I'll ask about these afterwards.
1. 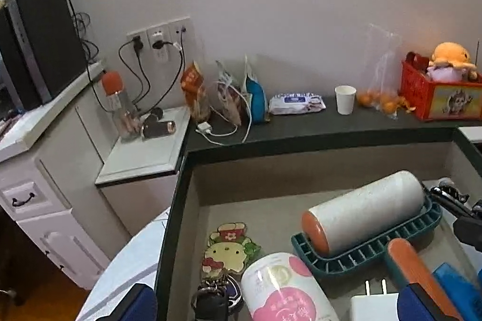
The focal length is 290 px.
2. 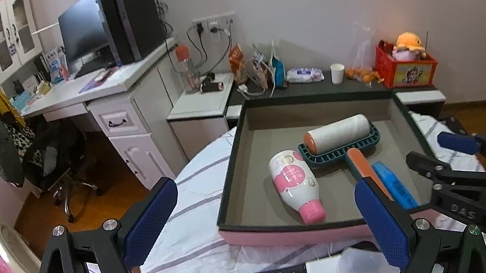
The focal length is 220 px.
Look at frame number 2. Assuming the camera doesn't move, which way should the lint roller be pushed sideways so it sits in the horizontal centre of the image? Left.
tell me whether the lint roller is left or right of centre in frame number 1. Right.
